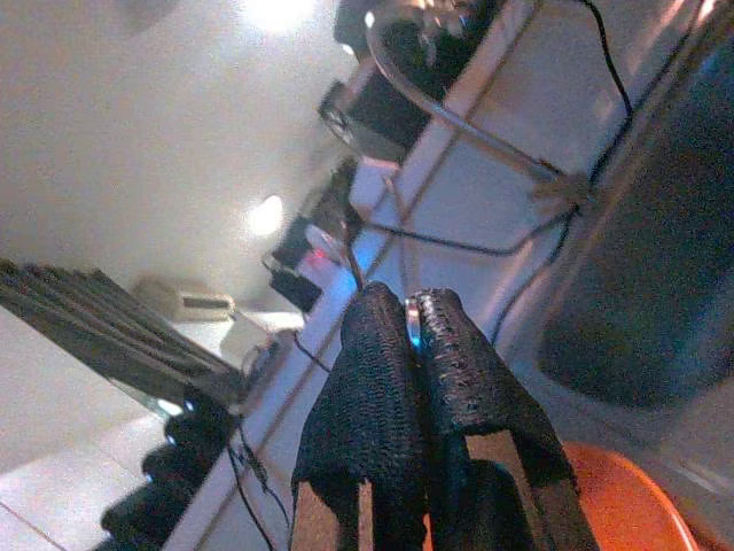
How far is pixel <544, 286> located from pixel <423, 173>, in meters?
0.213 meters
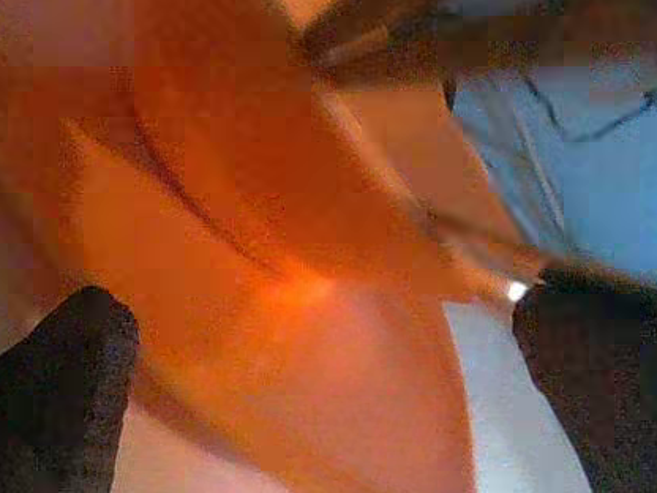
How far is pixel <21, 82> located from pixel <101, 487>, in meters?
0.103 meters
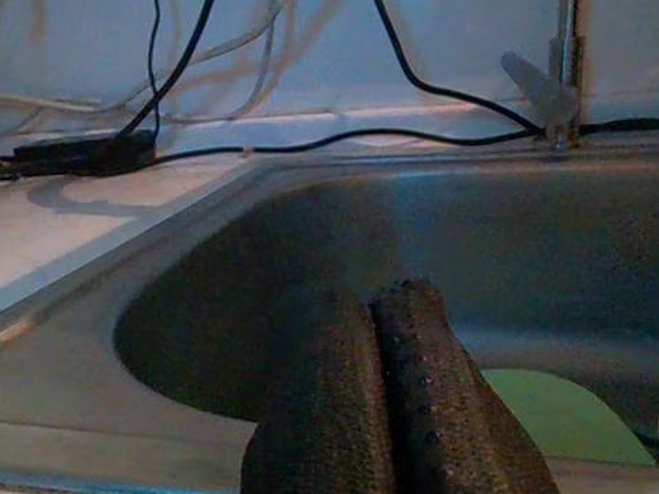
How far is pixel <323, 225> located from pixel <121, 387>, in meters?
0.298 meters
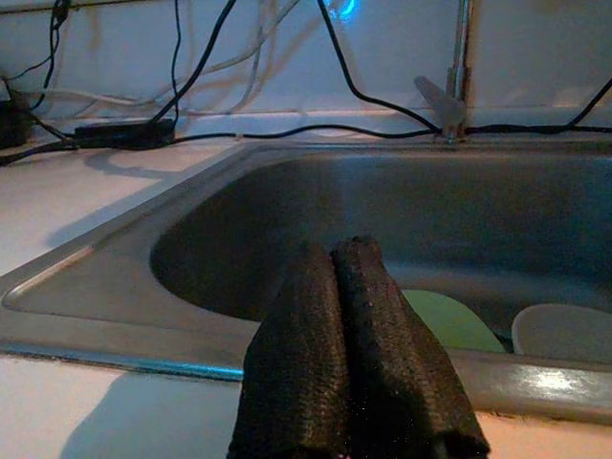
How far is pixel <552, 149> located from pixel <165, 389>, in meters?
0.459 meters
